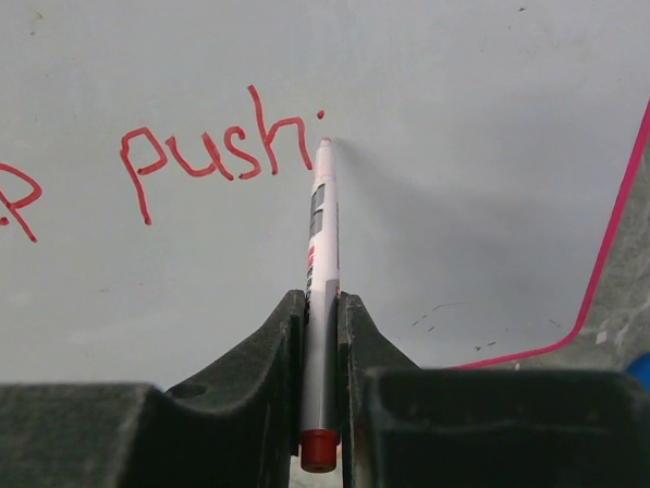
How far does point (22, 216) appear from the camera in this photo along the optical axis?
219 mm

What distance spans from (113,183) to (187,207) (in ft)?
0.11

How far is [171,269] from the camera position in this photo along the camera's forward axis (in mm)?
250

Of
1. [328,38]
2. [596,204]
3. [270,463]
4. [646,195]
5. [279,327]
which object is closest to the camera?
[270,463]

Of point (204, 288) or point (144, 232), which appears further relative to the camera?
point (204, 288)

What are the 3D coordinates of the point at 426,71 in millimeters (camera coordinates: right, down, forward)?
(43, -73, 197)

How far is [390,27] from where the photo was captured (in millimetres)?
184

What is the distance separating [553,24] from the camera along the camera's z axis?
18.9 cm

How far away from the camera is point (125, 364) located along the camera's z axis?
11.45 inches

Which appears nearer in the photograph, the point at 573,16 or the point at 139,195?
the point at 573,16

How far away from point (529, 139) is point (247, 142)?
0.13 meters

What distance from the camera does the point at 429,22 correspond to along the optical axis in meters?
0.18

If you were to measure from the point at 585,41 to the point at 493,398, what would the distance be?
0.699 feet

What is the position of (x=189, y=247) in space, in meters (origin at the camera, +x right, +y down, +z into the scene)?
(-0.068, 0.002, 0.242)

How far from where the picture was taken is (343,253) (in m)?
0.26

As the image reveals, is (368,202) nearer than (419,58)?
No

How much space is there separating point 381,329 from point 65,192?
19.2 cm

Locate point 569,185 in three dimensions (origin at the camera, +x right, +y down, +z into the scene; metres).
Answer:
(0.131, -0.031, 0.246)

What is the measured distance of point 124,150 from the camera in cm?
20.5

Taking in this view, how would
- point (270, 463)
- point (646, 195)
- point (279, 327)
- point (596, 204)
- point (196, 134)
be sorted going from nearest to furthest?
point (270, 463) → point (279, 327) → point (196, 134) → point (596, 204) → point (646, 195)

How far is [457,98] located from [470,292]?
13.1 centimetres

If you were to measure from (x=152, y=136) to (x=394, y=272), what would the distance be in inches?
5.77

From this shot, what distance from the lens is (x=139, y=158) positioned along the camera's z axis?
0.21 metres
